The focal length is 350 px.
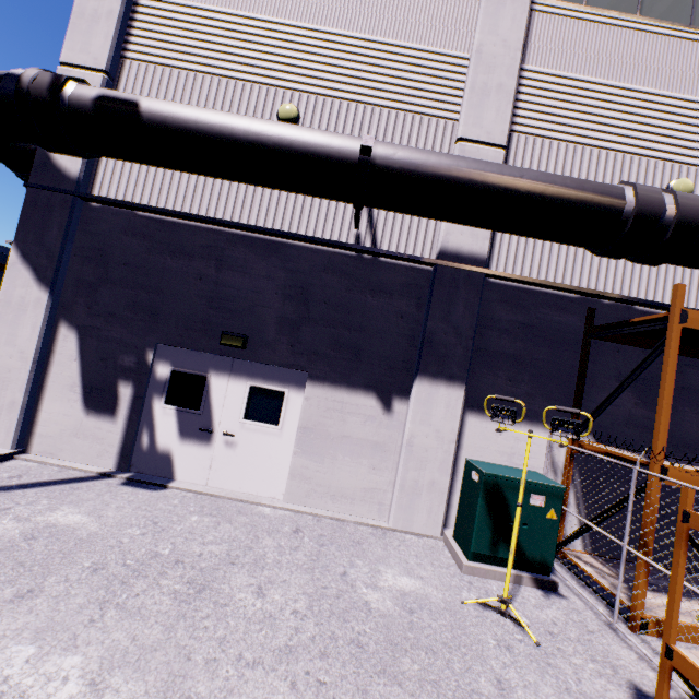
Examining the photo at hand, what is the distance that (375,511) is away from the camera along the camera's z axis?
6598 millimetres

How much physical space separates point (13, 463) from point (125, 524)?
3093 millimetres

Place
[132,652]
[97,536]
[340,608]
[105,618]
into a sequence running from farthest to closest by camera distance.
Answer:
[97,536] > [340,608] > [105,618] > [132,652]

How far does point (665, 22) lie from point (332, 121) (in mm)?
7262

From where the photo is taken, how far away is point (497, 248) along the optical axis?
6941mm

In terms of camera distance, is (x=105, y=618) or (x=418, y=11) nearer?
(x=105, y=618)

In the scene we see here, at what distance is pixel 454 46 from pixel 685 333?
278 inches

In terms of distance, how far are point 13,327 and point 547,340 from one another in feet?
33.3

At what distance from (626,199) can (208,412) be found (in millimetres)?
7965

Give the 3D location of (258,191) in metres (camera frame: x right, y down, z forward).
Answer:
(-1.82, -3.14, 6.96)

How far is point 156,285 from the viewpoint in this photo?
6.82 m

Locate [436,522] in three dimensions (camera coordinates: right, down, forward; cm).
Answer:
(159, 317, 639)

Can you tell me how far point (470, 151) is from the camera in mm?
6840

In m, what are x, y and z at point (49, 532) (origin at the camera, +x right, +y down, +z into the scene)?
(-3.80, 2.32, 4.43)

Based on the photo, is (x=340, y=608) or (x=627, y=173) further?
(x=627, y=173)

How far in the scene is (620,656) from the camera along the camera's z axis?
13.5 feet

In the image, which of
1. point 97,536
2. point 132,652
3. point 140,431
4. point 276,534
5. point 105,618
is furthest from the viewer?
point 140,431

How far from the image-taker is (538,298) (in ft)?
22.6

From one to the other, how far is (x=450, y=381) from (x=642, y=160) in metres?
6.04

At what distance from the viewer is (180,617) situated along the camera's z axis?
347 centimetres

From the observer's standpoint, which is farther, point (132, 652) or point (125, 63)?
point (125, 63)

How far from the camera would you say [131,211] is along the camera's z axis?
6.91 meters

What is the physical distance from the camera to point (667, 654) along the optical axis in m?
2.74
